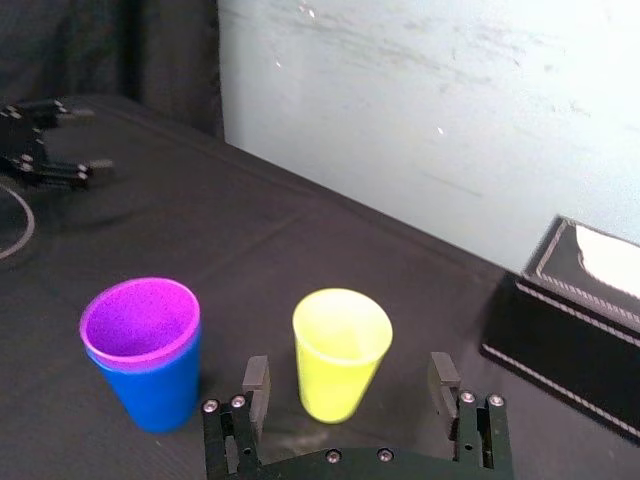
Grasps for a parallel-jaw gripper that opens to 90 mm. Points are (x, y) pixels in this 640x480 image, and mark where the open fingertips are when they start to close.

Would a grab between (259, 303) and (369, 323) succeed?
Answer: No

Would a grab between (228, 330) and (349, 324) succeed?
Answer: No

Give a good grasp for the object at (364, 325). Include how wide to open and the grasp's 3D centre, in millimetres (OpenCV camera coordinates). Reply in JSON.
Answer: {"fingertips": [[276, 338], [398, 365]], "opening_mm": 86, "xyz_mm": [9, 73, 271]}

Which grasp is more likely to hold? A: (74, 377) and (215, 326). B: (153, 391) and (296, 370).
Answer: A

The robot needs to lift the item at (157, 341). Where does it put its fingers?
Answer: [[71, 371], [217, 328]]

